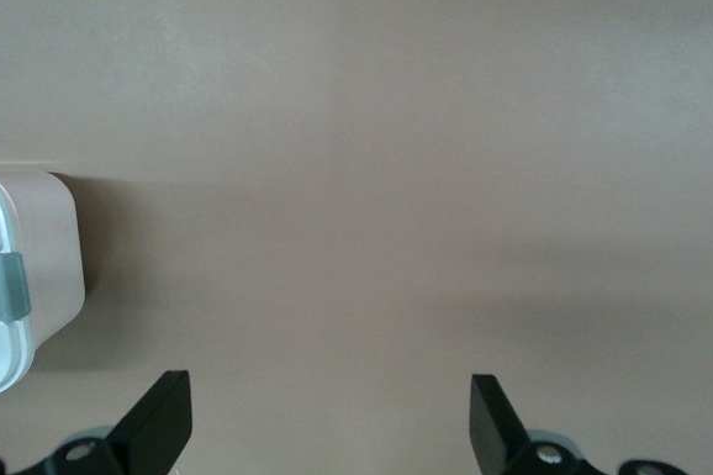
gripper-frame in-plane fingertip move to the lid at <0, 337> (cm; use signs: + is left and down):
+33.3, +9.1
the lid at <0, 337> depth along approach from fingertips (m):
0.278
